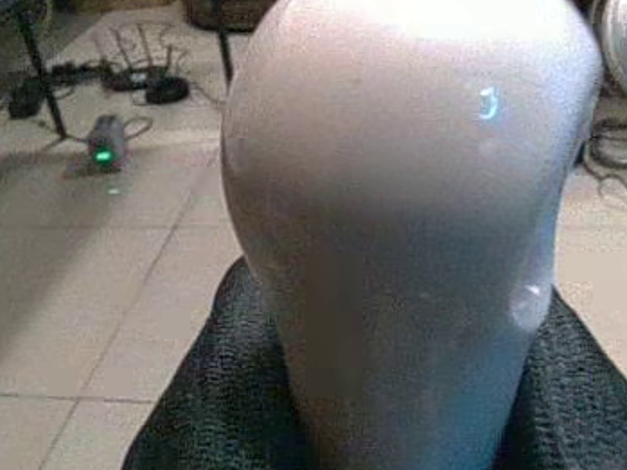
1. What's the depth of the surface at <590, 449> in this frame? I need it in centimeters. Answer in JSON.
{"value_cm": 6.3}
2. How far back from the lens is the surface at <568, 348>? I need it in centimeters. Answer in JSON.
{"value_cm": 6.8}
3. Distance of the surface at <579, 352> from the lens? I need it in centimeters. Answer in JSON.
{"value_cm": 6.8}
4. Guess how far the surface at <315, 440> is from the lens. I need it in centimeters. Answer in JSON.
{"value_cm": 6.3}
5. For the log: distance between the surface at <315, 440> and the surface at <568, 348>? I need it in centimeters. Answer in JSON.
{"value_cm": 2.5}
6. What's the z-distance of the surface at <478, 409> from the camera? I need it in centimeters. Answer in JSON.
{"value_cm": 5.8}
